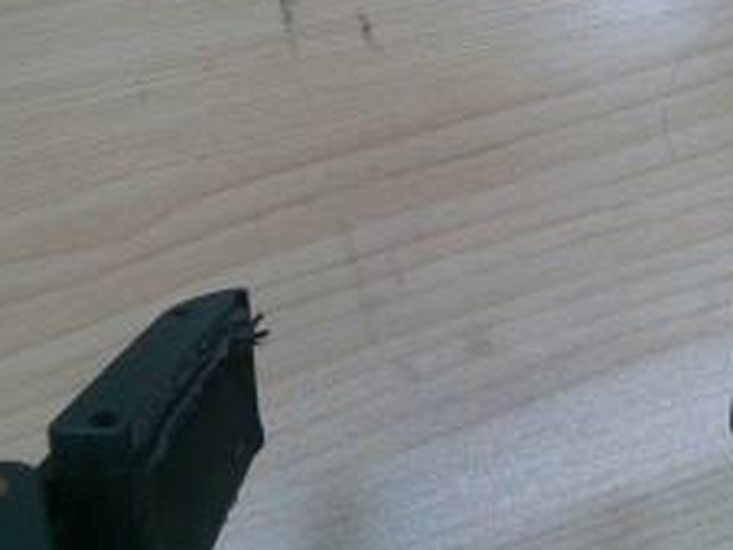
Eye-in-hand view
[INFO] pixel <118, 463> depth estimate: 0.066 m
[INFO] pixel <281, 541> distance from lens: 0.133 m
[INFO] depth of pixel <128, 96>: 0.196 m
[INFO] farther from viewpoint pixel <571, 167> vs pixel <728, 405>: Pixel <571, 167>
